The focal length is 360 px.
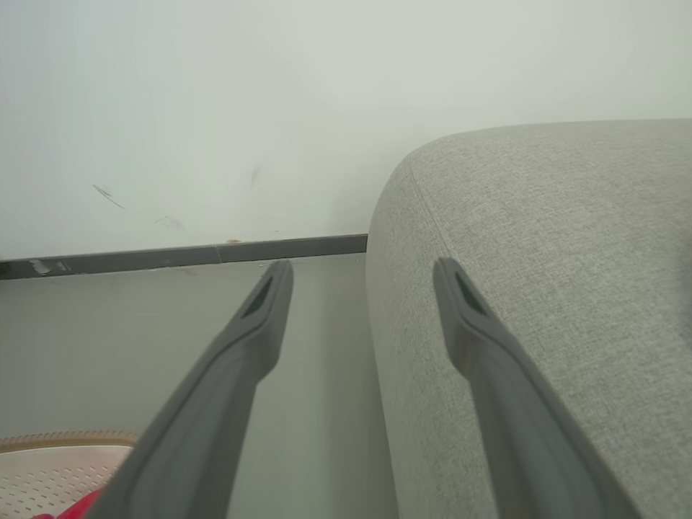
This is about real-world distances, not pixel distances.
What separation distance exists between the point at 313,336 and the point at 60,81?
540mm

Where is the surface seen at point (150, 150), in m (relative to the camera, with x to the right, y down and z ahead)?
(-0.321, -0.180, 0.586)

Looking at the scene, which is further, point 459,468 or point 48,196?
point 48,196

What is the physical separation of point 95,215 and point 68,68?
261 mm

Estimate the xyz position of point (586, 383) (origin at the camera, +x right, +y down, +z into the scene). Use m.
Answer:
(0.103, 0.053, 0.153)

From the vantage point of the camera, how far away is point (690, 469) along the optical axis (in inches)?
4.72

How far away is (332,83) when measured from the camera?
1.765 ft

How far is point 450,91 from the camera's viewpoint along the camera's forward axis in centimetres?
55.6

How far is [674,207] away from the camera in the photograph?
0.684 ft

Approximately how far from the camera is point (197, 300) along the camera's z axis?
0.667 metres

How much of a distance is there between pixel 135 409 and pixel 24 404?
0.180m

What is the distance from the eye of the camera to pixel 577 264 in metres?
0.191

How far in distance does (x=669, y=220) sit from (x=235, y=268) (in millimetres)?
669

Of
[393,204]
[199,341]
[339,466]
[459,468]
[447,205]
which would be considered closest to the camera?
[459,468]

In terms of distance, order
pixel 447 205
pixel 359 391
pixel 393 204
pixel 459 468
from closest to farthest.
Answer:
1. pixel 459 468
2. pixel 447 205
3. pixel 393 204
4. pixel 359 391

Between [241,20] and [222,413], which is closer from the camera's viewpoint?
[222,413]

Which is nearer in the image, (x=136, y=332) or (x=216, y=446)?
(x=216, y=446)

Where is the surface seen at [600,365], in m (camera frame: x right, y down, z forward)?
(0.110, 0.046, 0.154)

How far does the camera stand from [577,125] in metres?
0.339

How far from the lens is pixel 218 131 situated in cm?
57.4

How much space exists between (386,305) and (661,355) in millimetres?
191

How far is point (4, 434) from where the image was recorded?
48.8 centimetres

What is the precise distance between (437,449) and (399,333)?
0.297 feet
